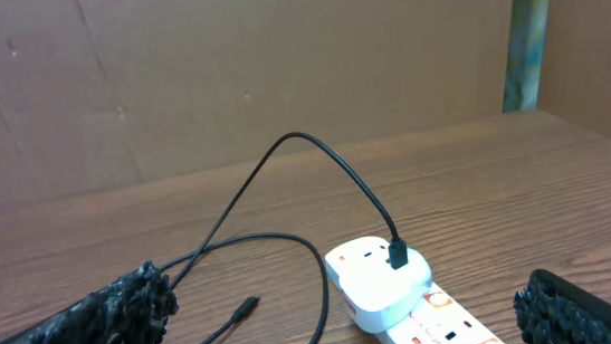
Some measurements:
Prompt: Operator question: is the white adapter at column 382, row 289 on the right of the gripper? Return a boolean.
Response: true

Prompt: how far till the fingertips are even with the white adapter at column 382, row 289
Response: ~0.128 m

